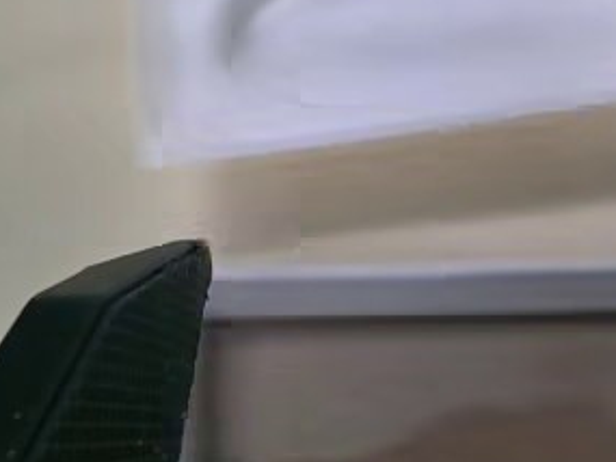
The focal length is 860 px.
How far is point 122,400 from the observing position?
7.6cm

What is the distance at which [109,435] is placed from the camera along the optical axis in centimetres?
7.3

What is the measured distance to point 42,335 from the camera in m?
0.075

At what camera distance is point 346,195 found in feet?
0.719

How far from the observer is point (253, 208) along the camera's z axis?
218mm

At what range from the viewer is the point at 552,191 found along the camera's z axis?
8.44 inches

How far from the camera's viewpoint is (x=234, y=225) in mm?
217
